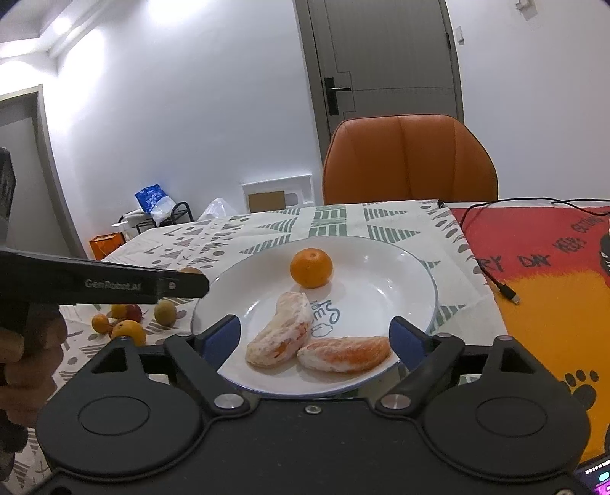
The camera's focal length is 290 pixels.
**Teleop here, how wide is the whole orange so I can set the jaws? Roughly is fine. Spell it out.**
Four centimetres

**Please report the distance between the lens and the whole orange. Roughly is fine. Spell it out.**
Twenty-eight centimetres

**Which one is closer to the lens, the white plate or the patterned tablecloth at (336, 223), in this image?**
The white plate

